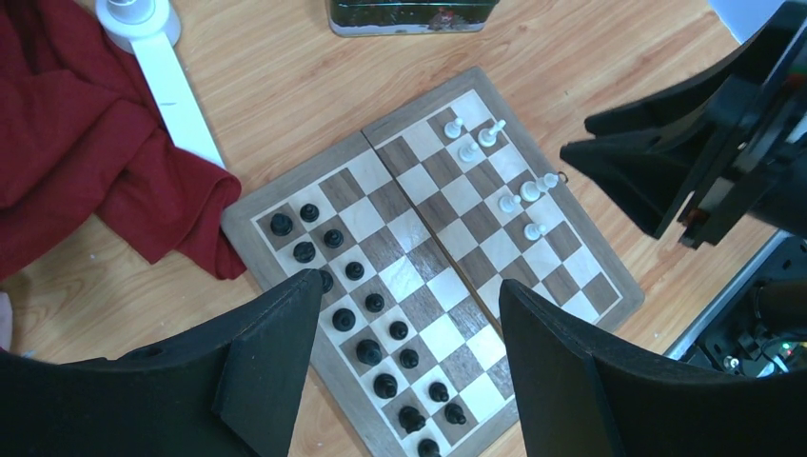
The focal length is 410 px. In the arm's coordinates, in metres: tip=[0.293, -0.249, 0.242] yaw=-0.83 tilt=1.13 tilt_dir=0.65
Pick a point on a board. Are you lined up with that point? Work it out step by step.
Board: pixel (409, 228)
Where the gripper would land, going straight down: (363, 311)
Error right in the image ≈ 0.038 m
Error up in the image ≈ 0.072 m
Image right, in the arm's axes = (cos(yaw), sin(yaw)) = (cos(-0.83), sin(-0.83)) = (0.675, -0.738)
Image up, in the arm's axes = (-sin(yaw), cos(yaw)) = (0.738, 0.675)
Move = error right · image right + error up · image up = 0.038 · (0.675, -0.738) + 0.072 · (0.738, 0.675) = (0.079, 0.021) m
Target = tip + move = (0.293, -0.249) + (0.079, 0.021) = (0.372, -0.228) m
Length of the move = √(0.079² + 0.021²) = 0.082 m
Lined up (within 0.02 m)? 0.082 ≥ 0.02, so no
